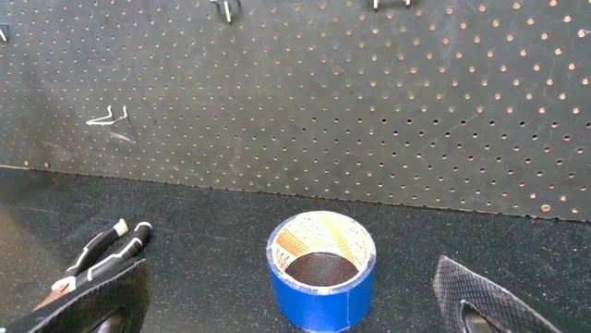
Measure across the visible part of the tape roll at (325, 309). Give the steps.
True size ≈ 8.0 cm
Opposite edges: (271, 271), (374, 271)
Size in pixels = 374 − 271 = 103 px
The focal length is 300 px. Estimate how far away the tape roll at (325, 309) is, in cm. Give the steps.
Distance from the camera = focal length × true size ÷ size in pixels = 300 × 8.0 ÷ 103 = 23.3 cm
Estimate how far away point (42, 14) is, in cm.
39.8
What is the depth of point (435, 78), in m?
0.303
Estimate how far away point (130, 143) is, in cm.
44.7
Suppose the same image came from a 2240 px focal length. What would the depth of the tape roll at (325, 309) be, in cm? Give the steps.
Distance from the camera = focal length × true size ÷ size in pixels = 2240 × 8.0 ÷ 103 = 174.0 cm
